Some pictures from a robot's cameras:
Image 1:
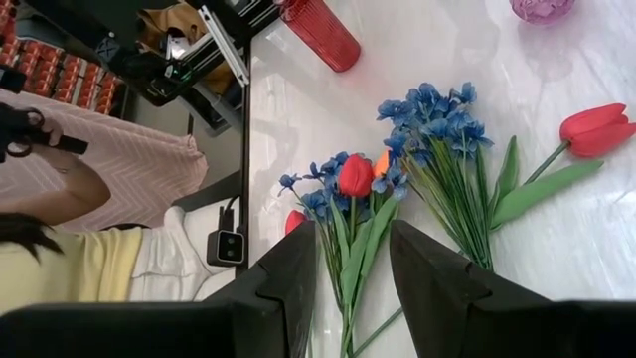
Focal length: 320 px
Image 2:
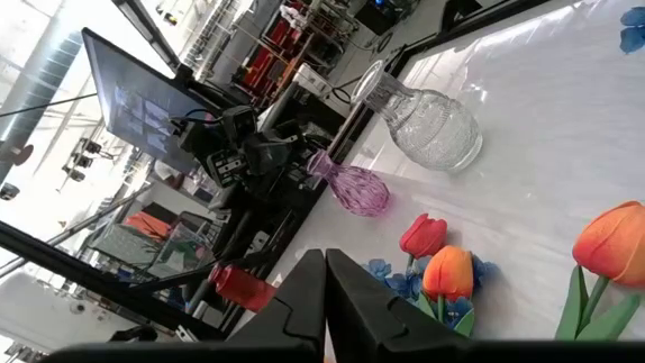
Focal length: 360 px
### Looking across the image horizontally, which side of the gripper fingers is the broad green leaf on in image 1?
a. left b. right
b

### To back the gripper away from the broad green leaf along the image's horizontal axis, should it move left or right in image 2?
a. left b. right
a

